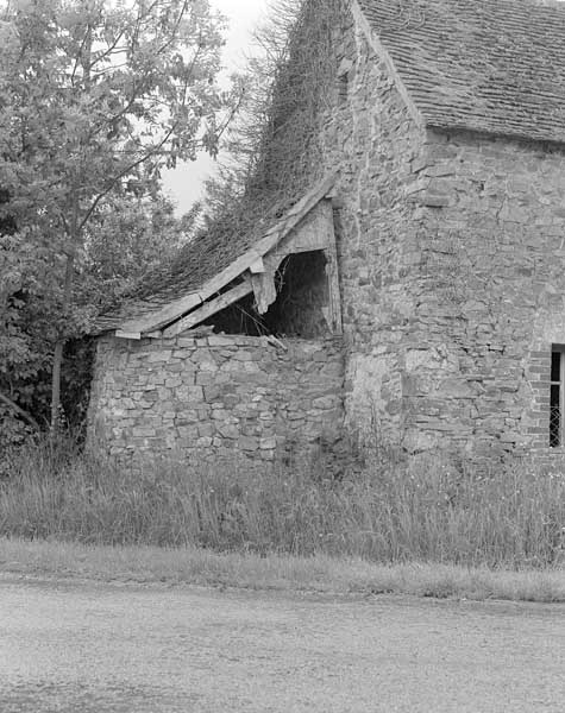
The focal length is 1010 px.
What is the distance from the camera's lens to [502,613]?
324 inches

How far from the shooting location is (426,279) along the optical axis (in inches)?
548

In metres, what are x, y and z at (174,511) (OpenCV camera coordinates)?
(-1.29, 1.85, 12.05)

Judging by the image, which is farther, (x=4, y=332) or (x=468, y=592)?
(x=4, y=332)

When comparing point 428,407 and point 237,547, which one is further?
point 428,407

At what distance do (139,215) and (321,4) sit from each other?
17.6 feet

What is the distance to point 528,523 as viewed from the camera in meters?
10.7

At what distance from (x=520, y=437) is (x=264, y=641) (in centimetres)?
794

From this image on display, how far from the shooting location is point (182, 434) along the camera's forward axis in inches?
587

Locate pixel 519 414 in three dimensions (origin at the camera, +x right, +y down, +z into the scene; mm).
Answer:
(3319, 809, 14195)

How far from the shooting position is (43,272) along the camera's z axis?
15094mm

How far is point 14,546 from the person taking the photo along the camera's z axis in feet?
36.1

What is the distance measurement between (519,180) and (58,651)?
10.0 meters

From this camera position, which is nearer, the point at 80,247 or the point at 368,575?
the point at 368,575

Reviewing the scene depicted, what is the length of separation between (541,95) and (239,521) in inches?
314

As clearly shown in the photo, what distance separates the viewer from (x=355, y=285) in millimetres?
15812

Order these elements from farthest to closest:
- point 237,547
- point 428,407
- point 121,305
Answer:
point 121,305
point 428,407
point 237,547

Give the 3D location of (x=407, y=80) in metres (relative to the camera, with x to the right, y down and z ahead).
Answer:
(1.76, -3.90, 14.29)

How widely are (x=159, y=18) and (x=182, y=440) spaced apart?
263 inches

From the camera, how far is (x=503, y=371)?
46.4 feet

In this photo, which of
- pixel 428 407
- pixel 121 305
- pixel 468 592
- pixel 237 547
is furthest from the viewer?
pixel 121 305

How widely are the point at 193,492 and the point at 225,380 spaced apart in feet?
10.2

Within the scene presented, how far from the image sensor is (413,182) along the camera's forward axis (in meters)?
14.2
